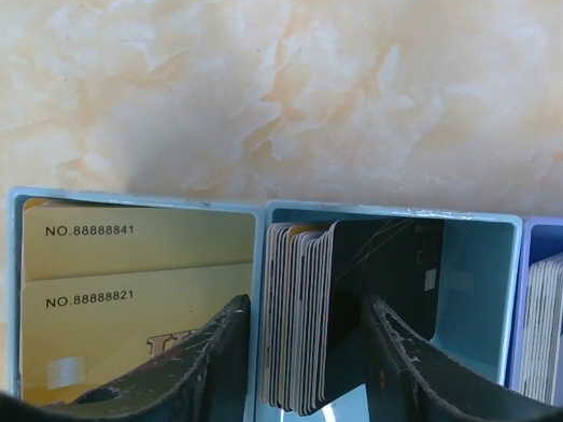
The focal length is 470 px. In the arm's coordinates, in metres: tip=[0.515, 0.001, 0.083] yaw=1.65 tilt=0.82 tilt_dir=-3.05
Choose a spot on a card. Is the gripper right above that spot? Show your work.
Card: at (101, 321)
Where the gripper would land: (306, 303)
Error right in the picture ≈ -0.062 m
Error up in the picture ≈ -0.005 m
Picture right, in the arm's axes = (cos(yaw), sin(yaw)) = (cos(1.65), sin(1.65)) = (-0.079, 0.997)
Picture up, in the arm's axes = (-sin(yaw), cos(yaw)) = (-0.997, -0.079)
Move = error right × picture right + error up × picture up = -0.062 × (-0.079, 0.997) + (-0.005) × (-0.997, -0.079) = (0.010, -0.061) m
New position = tip + move = (0.515, 0.001) + (0.010, -0.061) = (0.525, -0.060) m
Distance to move = √(0.010² + (-0.061)²) = 0.062 m
Lined up (within 0.02 m)? 0.062 ≥ 0.02, so no
